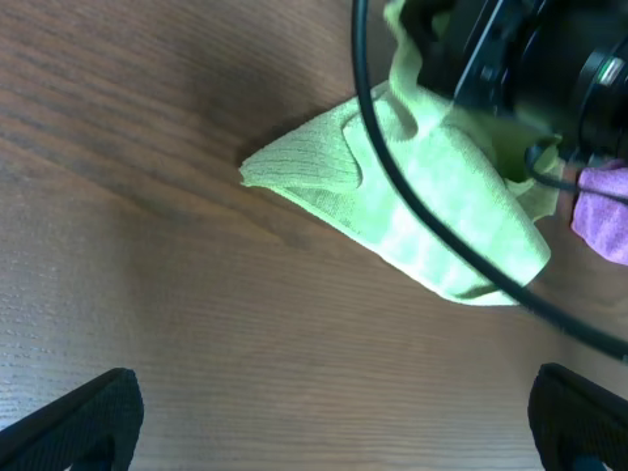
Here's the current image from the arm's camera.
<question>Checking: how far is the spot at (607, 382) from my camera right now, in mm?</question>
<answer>464 mm.</answer>
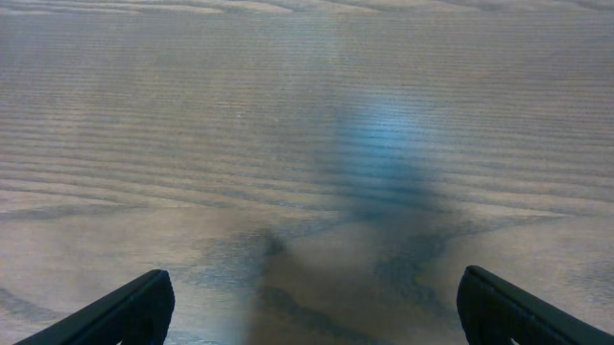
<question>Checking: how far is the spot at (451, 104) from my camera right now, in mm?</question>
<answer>219 mm.</answer>
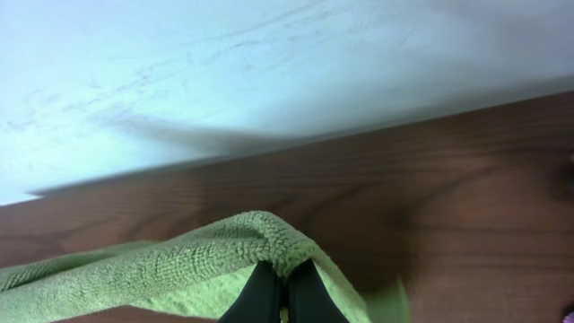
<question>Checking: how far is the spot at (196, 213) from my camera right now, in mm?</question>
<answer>414 mm.</answer>
